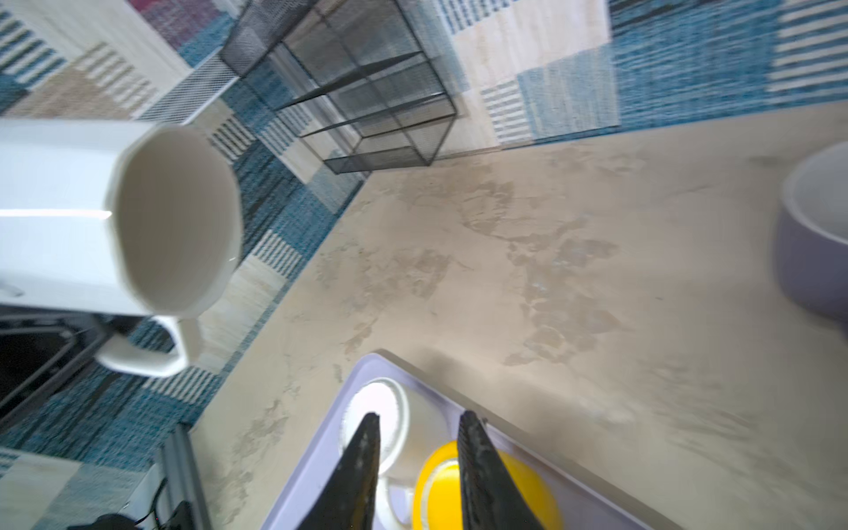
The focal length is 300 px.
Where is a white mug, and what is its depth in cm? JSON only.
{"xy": [104, 212], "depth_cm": 10.2}
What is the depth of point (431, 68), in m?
0.47
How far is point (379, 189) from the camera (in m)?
0.75
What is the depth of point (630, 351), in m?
0.27
